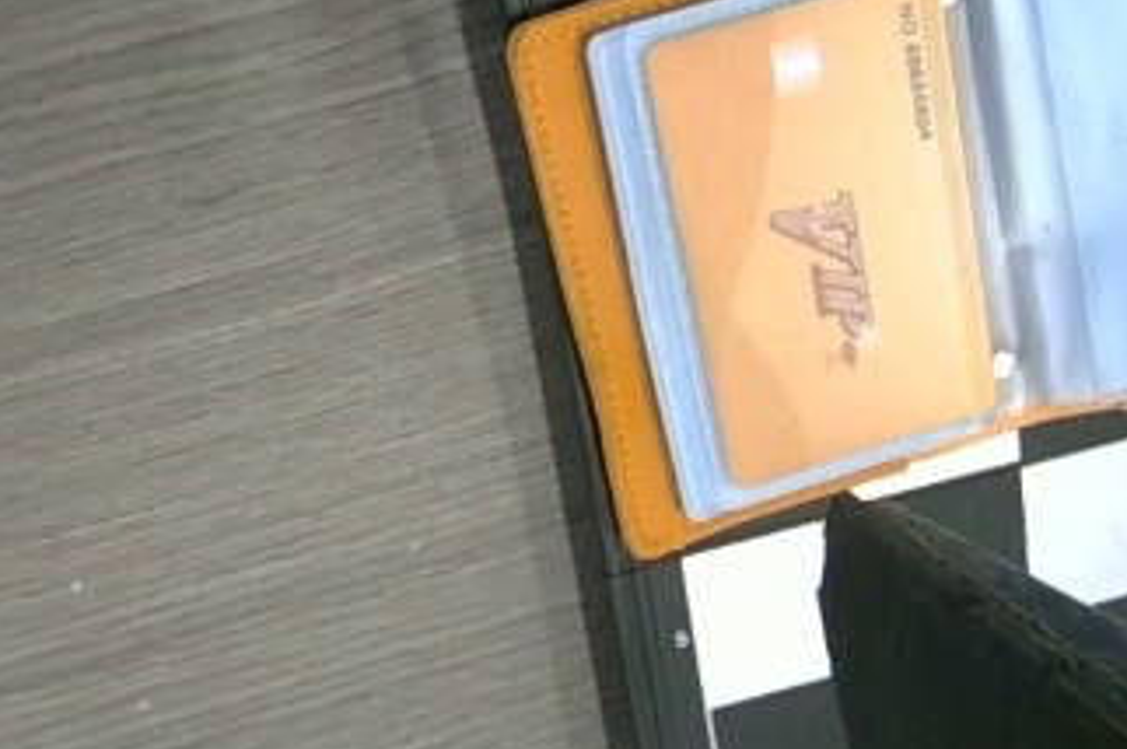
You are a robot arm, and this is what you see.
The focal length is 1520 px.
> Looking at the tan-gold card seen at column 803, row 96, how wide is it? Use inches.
2.1 inches or so.
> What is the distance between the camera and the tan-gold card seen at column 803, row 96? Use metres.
Around 0.263 metres.
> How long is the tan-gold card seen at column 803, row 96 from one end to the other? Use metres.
Roughly 0.085 metres at its longest.
